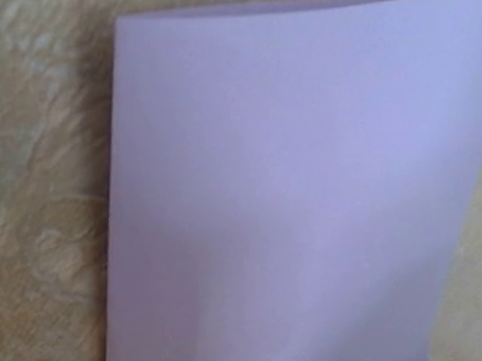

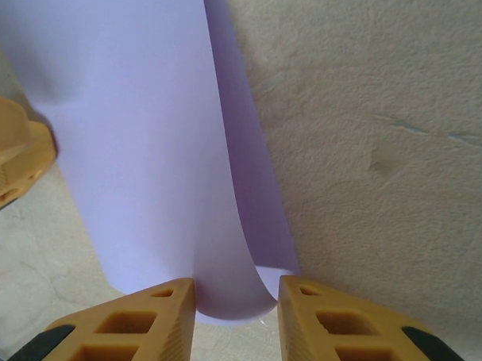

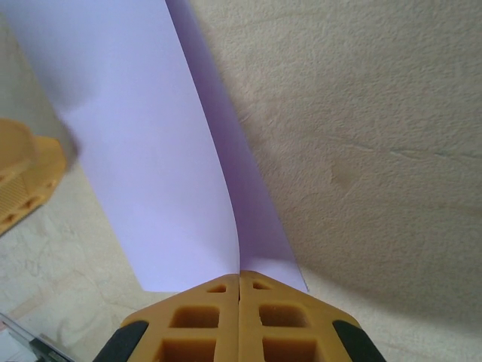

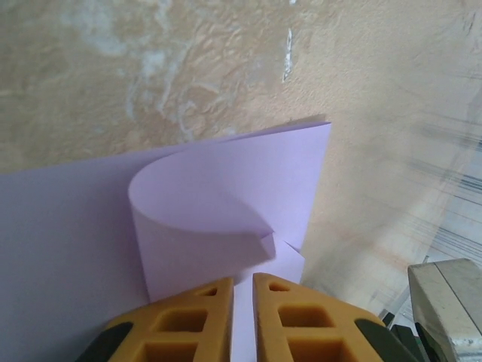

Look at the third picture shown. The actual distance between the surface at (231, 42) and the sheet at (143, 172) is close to 7.0 centimeters.
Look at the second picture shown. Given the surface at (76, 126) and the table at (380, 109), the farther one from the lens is the surface at (76, 126).
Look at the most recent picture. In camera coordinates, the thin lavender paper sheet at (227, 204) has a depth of 7.9 centimeters.
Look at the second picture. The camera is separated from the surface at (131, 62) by 9.2 centimeters.
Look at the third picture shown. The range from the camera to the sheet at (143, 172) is 12.7 centimeters.
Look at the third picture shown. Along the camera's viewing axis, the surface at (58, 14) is 11.7 centimeters out.
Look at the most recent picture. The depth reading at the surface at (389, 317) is 50.3 centimeters.
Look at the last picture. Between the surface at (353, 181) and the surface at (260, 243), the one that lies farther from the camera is the surface at (353, 181).
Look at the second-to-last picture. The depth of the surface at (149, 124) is 11.2 centimeters.
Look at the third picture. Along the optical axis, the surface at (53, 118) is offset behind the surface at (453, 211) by 8.7 centimeters.
